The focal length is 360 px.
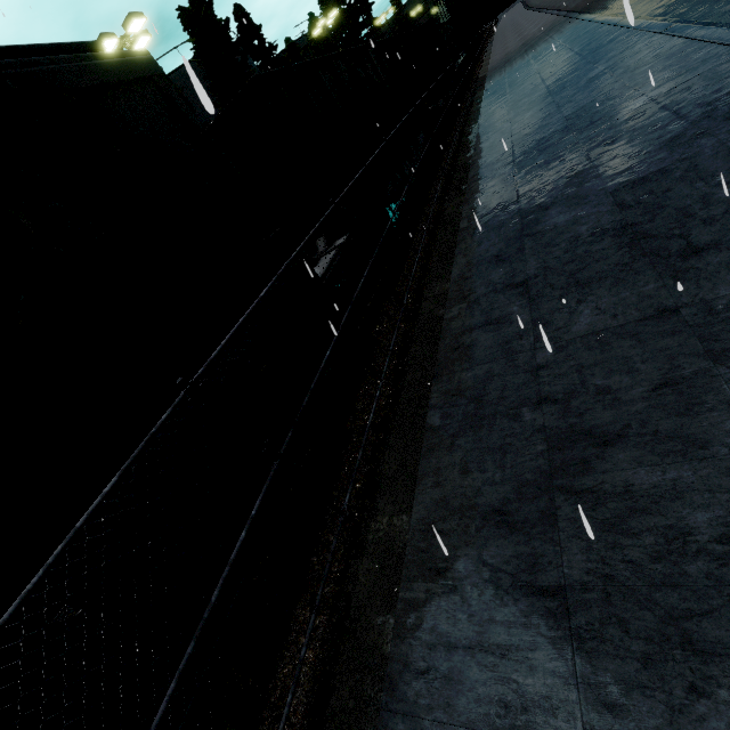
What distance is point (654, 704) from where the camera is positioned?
71.2 inches

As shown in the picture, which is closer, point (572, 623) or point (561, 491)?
point (572, 623)

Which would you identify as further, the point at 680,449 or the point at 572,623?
the point at 680,449

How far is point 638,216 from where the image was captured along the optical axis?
15.1 feet

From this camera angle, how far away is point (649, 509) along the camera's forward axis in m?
2.38

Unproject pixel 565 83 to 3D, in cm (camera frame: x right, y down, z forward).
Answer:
(618, -868, 1127)

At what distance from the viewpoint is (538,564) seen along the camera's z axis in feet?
8.29

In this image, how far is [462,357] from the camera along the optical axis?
4.64m

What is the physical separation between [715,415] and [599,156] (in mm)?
5795

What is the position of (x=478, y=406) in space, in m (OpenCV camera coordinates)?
(1.21, 0.44, 3.89)

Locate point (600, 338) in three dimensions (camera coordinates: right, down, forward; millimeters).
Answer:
(2317, -264, 3590)

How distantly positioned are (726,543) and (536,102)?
1396cm

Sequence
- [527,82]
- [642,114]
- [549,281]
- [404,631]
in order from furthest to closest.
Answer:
[527,82] > [642,114] > [549,281] > [404,631]

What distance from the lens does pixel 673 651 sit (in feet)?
6.21

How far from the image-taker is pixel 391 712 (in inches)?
95.1

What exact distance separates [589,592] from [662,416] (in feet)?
4.61

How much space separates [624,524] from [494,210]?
21.7 ft

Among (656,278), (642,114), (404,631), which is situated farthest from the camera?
(642,114)

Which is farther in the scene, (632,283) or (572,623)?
(632,283)

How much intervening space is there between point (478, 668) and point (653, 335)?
9.93 feet

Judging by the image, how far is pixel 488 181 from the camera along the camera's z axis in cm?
890

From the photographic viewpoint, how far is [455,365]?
461cm

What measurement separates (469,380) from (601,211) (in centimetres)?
328
